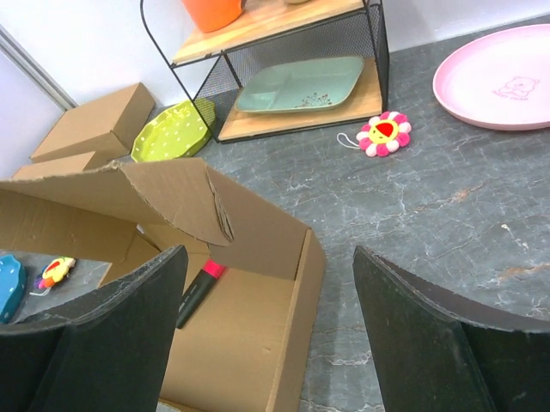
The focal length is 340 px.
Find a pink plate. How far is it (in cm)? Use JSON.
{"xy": [491, 83], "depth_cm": 44.6}
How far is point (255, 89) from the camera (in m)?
0.621
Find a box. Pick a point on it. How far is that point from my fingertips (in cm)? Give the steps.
Where the fingertips would meet: at (269, 253), depth ≈ 14.9 cm
Box: at (106, 124), depth ≈ 71.8 cm
Ahead = object depth - fingertip depth = 71.8 - 14.9 = 56.9 cm
Right of the fingertips ≈ -35.8 cm
Down from the fingertips ≈ -19.7 cm
Total distance = √(ahead² + right² + down²) = √(56.9² + (-35.8)² + (-19.7)²) = 70.1 cm
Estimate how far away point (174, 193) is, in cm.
20.4
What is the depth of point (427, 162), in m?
0.414
